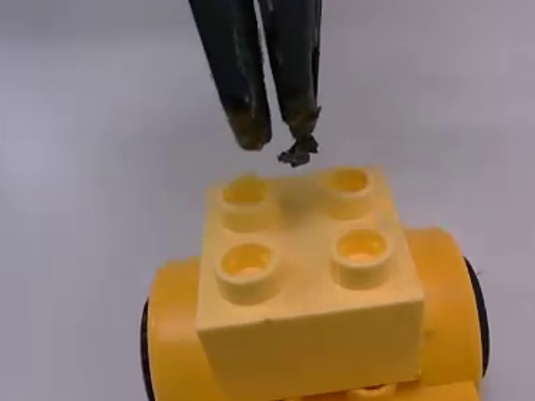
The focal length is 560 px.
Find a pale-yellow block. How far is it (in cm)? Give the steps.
Location: (312, 299)
Edges: (198, 297), (415, 266)
Span in the image = √((415 − 198)² + (297 − 266)²) = 219 px
Physical span ≈ 3.4 cm
Distance = focal length × physical span ÷ span in the image = 560 × 3.4 ÷ 219 = 8.7 cm
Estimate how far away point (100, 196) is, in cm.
16.6
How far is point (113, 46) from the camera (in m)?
0.23
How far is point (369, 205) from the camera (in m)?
0.10
